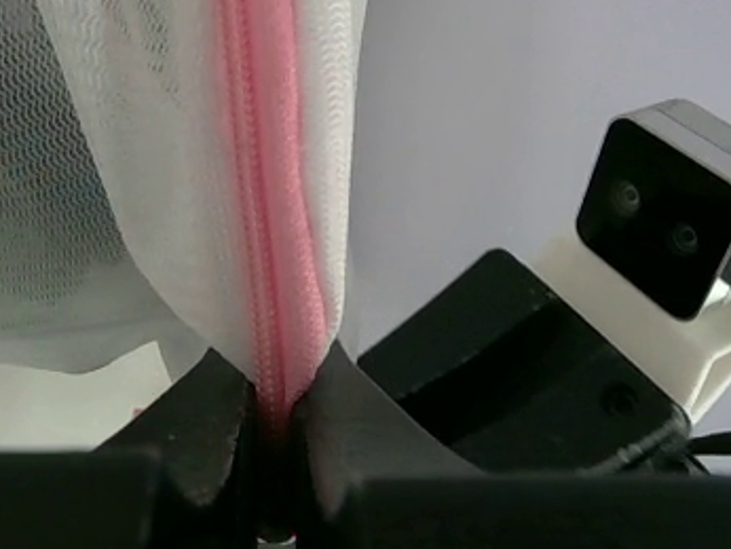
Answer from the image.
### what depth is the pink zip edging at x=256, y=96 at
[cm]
9.6 centimetres

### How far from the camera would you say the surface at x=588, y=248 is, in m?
0.234 metres

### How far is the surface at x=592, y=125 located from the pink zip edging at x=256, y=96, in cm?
68.6 centimetres

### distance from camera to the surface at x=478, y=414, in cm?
20.4 centimetres

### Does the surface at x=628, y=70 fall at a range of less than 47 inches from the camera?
yes

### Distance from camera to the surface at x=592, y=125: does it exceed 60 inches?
no

